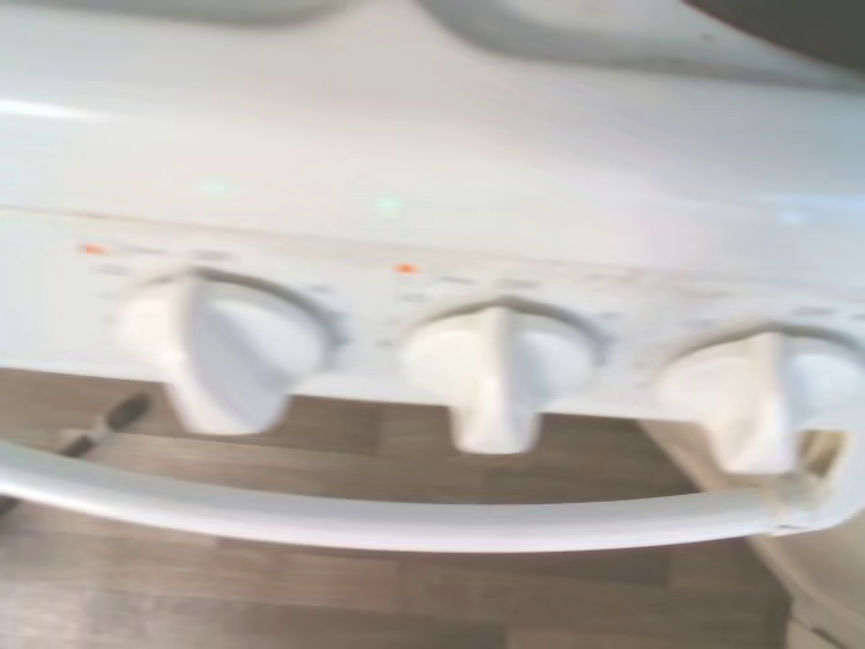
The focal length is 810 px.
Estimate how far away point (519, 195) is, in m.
0.157
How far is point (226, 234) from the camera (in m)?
0.172
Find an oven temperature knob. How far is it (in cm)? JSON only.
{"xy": [230, 345], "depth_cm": 19.2}
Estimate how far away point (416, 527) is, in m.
0.291
